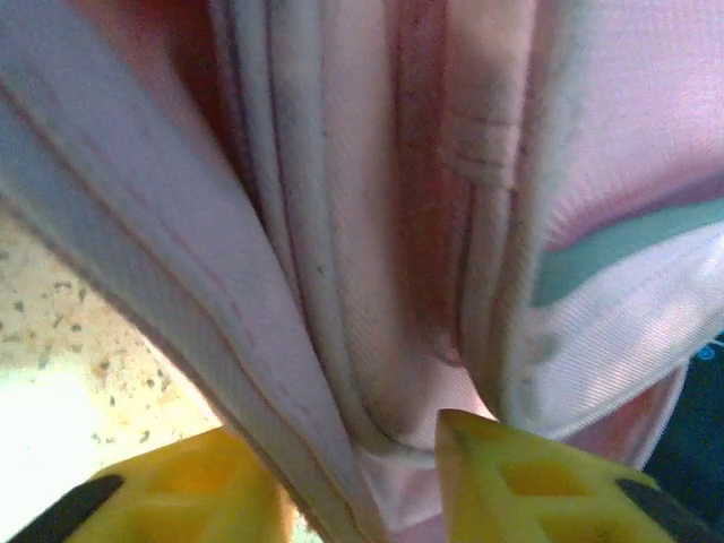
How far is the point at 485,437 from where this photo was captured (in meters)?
0.075

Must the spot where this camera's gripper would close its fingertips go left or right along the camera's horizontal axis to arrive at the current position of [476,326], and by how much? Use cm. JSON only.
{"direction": "right", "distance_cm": 2.0}

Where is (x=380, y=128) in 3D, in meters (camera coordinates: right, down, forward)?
(0.003, -0.022, 0.068)

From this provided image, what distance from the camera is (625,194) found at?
76 millimetres

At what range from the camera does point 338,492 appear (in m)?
0.071

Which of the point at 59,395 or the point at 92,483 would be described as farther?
the point at 59,395

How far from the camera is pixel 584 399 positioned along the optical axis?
0.295ft

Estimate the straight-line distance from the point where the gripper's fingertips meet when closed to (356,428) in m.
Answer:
0.008

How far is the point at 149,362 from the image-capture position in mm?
107

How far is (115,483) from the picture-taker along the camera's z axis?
0.062 m

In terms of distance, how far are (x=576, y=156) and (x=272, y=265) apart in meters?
0.048

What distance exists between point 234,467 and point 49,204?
4.6 centimetres

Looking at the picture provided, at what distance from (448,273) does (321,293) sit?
0.024 meters

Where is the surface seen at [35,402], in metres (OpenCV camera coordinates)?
(-0.068, 0.027, 0.091)

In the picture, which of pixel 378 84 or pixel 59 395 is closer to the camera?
pixel 378 84

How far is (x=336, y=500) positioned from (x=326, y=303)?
0.108 ft

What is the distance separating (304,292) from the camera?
0.229ft

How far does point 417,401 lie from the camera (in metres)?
0.093

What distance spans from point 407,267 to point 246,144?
0.038m

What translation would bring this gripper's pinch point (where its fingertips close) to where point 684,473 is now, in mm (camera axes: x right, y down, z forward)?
(407, 222, 458)

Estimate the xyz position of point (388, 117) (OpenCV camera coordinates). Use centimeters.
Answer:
(0.4, -2.4, 6.9)

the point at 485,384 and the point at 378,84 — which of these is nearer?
the point at 378,84

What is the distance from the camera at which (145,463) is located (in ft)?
0.219

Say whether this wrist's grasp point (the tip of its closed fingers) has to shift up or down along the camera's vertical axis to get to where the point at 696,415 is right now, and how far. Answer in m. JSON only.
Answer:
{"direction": "down", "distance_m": 0.152}
